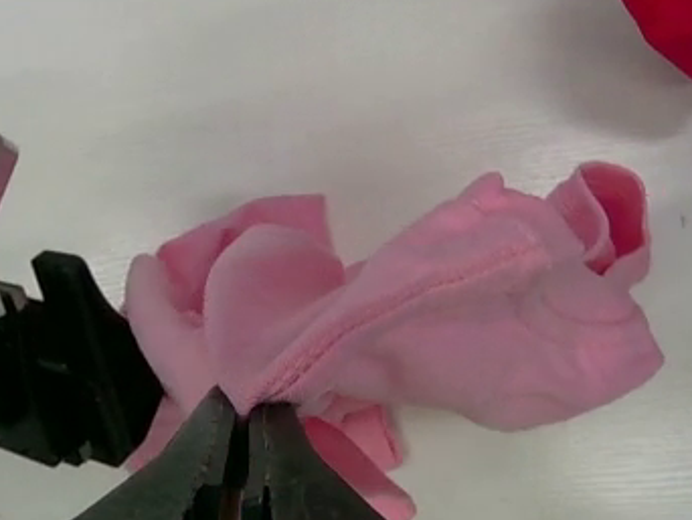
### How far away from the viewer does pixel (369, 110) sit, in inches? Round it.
19

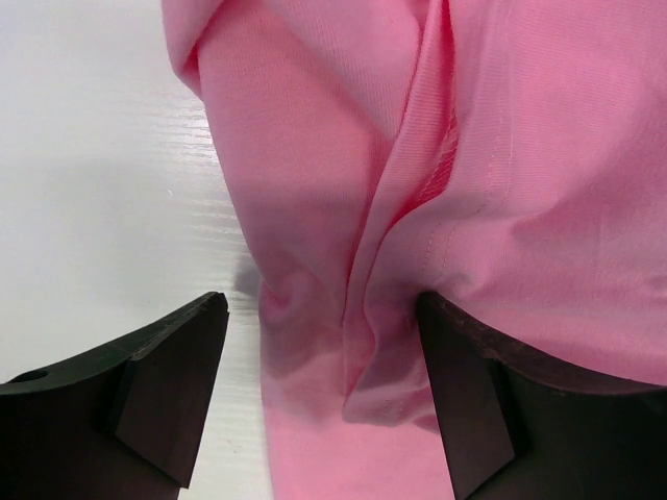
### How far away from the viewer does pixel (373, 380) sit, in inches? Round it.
6

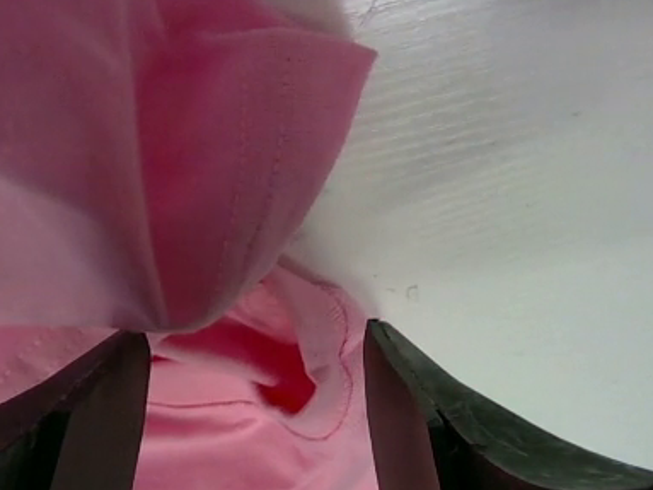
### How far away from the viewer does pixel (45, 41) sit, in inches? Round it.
4

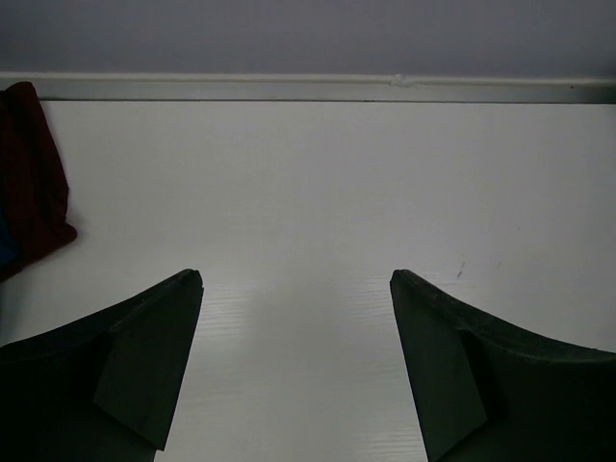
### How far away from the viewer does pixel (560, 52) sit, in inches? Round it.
16

